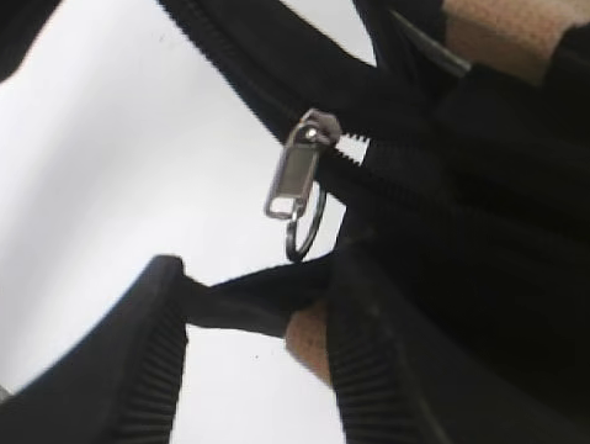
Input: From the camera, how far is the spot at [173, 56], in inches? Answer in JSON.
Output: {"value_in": 13.4}
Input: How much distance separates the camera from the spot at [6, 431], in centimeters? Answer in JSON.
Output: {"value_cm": 6.6}
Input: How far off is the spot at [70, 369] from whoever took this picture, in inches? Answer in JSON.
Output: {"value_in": 3.1}
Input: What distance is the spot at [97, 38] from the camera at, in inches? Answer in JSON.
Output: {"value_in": 14.2}
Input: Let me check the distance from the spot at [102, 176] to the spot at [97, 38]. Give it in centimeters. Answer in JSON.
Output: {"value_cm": 8.6}
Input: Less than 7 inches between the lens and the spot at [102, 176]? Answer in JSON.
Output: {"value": false}
